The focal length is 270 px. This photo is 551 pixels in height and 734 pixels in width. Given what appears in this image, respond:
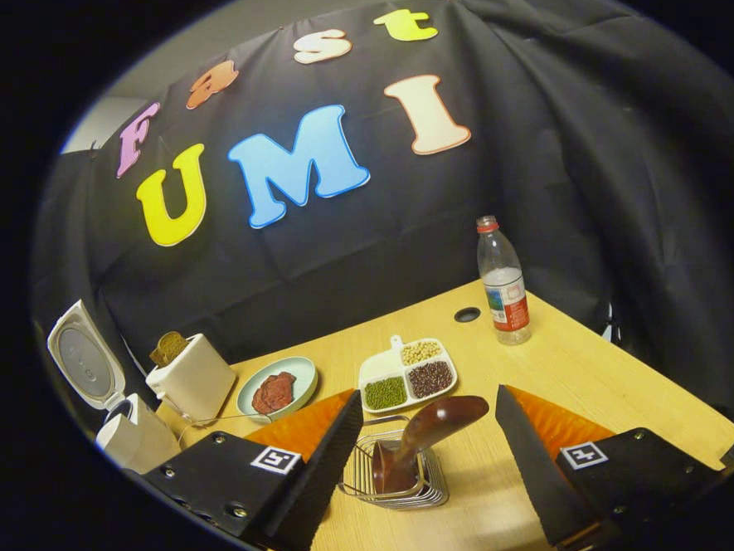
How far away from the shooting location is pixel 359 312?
0.785 m

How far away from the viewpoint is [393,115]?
0.638m

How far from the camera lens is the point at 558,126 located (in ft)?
1.474

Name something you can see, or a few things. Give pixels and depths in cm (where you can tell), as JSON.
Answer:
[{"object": "toaster", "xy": [192, 377]}, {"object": "plate", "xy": [278, 387], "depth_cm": 48.1}, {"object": "water bottle", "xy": [505, 284]}, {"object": "table", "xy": [598, 376], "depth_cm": 21.1}, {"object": "wooden spoon", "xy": [424, 434]}, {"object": "wire chopstick holder", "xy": [394, 485]}]

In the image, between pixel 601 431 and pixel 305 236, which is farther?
pixel 305 236

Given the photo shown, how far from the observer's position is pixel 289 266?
2.507 ft

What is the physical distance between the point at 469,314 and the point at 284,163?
0.676 m

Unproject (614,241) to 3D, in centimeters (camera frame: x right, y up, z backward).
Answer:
(56.5, 9.8, -41.6)

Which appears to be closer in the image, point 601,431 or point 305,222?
point 601,431

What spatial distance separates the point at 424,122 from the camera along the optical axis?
62.8 centimetres

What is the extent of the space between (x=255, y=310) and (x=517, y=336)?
741mm

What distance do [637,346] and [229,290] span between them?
1200 mm

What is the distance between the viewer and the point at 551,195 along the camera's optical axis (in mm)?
538

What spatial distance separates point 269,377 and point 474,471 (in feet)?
1.589

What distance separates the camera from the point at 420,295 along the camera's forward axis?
75.9 centimetres

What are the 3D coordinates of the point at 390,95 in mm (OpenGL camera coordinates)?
(30, 599, -620)

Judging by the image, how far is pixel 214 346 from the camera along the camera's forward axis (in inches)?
32.62

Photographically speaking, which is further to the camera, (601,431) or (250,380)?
(250,380)
